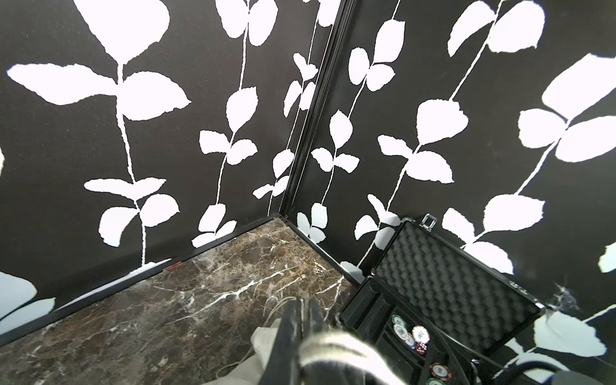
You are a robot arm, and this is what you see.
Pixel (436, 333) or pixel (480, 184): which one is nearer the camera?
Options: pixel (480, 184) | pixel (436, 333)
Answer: pixel (480, 184)
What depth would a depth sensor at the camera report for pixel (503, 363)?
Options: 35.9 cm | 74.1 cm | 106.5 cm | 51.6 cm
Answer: 51.6 cm
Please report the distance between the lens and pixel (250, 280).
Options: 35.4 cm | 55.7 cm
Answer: 55.7 cm
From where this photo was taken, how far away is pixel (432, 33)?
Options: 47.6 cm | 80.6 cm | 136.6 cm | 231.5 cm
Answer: 47.6 cm
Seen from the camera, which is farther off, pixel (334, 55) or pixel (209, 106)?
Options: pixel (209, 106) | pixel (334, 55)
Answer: pixel (334, 55)
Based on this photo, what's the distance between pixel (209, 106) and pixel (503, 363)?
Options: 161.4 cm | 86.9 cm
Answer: 86.9 cm
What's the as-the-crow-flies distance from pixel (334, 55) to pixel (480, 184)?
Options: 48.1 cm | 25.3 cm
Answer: 48.1 cm
